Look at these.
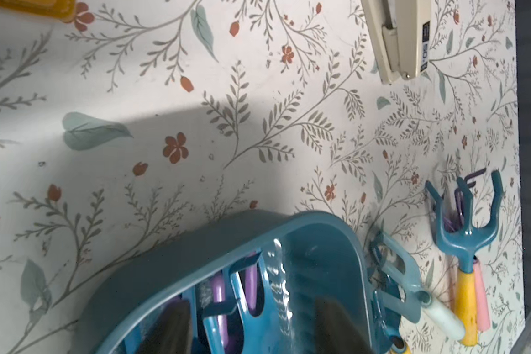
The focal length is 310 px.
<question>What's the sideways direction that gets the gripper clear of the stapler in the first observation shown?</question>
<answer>left</answer>
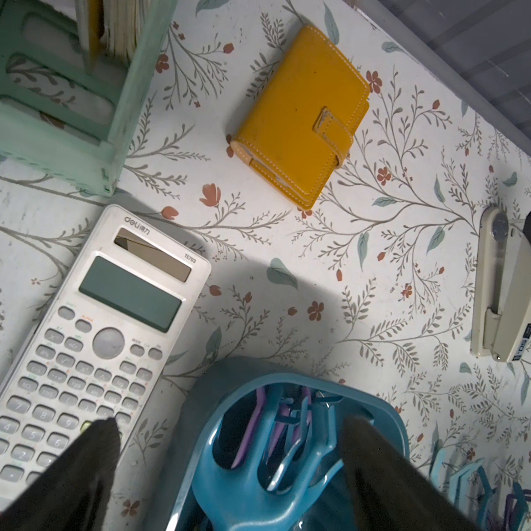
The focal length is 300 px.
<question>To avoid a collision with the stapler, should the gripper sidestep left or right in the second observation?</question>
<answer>left</answer>
